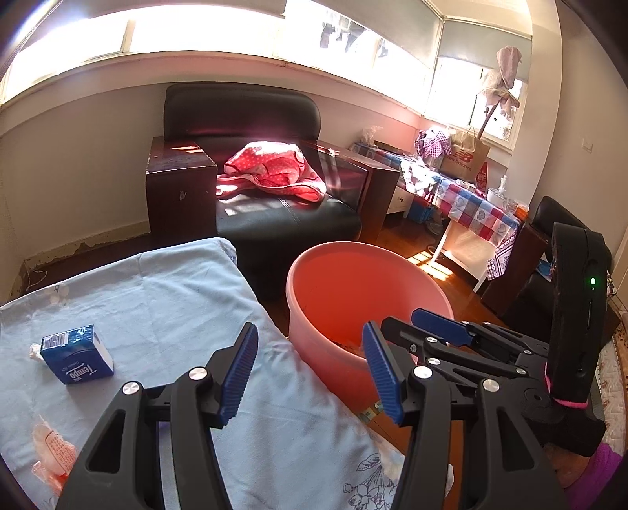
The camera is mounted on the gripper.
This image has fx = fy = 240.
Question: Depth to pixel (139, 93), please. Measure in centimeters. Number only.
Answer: 66.7

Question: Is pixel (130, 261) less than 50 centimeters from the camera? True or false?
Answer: true

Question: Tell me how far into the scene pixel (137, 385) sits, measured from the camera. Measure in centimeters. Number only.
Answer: 6.1

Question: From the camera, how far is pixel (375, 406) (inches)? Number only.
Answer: 15.4

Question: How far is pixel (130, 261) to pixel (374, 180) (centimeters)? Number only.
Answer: 81.6

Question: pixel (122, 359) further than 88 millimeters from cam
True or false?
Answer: true

